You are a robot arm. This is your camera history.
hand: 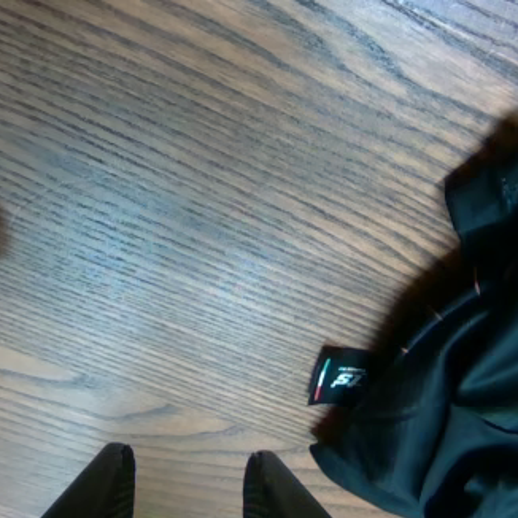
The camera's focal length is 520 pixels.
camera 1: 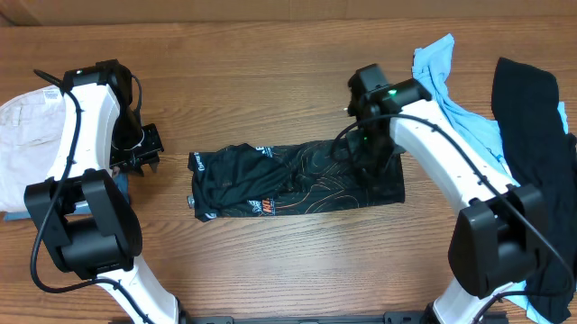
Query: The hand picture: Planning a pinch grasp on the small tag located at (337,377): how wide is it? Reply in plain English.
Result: Around 0.021 m, I'd say.
